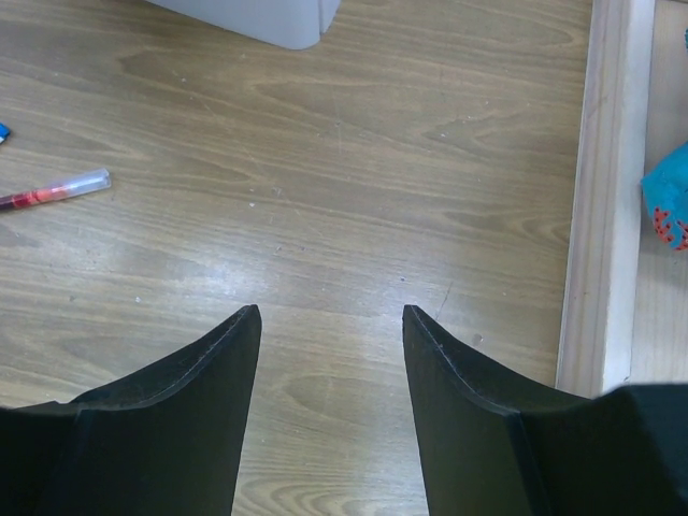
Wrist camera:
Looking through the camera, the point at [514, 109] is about thirty-two centimetres away.
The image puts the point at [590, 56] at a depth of thirty-three centimetres.
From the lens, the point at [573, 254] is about thirty centimetres away.
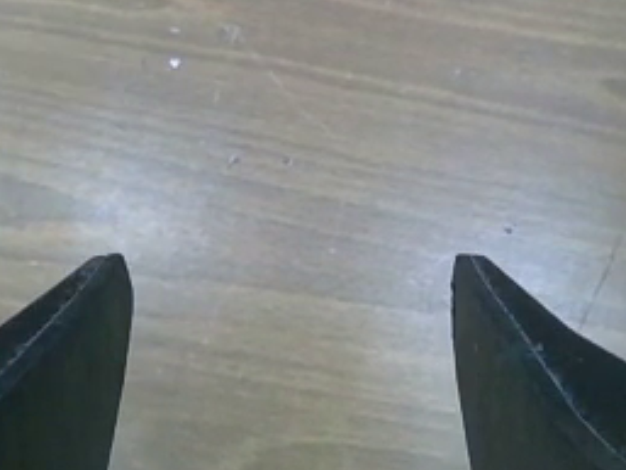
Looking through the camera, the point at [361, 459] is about thirty centimetres away.
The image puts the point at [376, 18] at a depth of thirty-one centimetres.
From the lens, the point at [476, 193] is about thirty-one centimetres away.
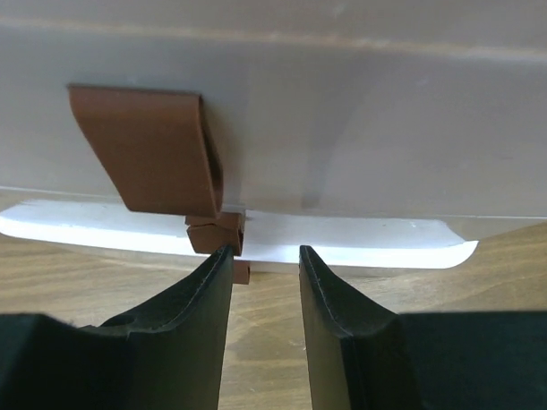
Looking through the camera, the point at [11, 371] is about three centimetres away.
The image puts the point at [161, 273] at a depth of twenty-six centimetres.
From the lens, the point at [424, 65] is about four centimetres away.
